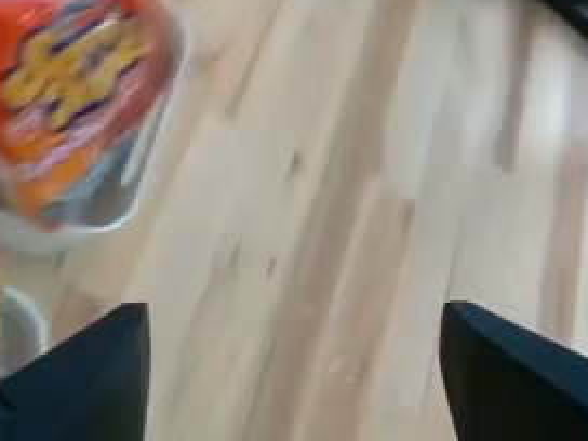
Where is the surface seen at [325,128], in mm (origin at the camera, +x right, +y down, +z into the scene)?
(21, -67, 512)

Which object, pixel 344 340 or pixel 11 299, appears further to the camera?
pixel 344 340

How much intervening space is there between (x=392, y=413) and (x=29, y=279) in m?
0.251

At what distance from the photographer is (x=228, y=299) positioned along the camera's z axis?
426 mm

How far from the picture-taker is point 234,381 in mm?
413

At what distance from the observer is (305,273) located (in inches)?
18.30

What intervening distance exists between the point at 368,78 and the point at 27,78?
345 millimetres

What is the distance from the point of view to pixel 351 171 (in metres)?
0.513

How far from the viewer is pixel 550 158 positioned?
2.141ft

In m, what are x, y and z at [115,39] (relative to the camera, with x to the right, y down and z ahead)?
(-0.076, -0.077, 0.290)

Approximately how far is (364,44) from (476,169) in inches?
5.47

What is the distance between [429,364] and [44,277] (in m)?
0.273

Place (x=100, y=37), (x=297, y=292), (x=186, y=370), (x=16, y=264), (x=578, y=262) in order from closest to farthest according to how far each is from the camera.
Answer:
(x=100, y=37) → (x=16, y=264) → (x=186, y=370) → (x=297, y=292) → (x=578, y=262)

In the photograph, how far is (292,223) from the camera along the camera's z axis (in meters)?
0.471

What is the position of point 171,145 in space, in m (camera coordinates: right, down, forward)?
(-0.078, -0.047, 0.437)

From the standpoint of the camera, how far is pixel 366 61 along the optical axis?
557mm

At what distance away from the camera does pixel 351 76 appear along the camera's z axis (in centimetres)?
54.2

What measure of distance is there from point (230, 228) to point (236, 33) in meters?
0.146

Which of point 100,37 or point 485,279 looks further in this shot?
point 485,279

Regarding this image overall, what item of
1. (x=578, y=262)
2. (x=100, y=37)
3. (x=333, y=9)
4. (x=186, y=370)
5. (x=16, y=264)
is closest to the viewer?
(x=100, y=37)

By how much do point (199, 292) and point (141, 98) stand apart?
13.4 centimetres

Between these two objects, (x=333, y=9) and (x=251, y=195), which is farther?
(x=333, y=9)

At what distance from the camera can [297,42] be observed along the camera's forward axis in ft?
1.715
